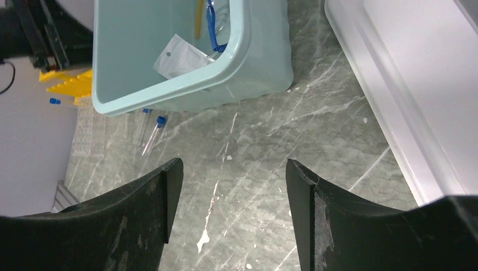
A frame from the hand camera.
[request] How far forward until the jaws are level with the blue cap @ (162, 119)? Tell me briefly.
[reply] Approx. 20.9cm.
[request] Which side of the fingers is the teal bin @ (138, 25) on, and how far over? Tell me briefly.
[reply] 13.6cm to the left, more or less.
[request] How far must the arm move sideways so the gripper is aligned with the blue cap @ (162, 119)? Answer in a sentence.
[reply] I'd say 13.6cm to the left.
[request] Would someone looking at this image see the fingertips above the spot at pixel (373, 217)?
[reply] Yes.
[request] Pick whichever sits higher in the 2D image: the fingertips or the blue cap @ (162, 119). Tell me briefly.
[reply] The blue cap @ (162, 119) is higher in the 2D image.
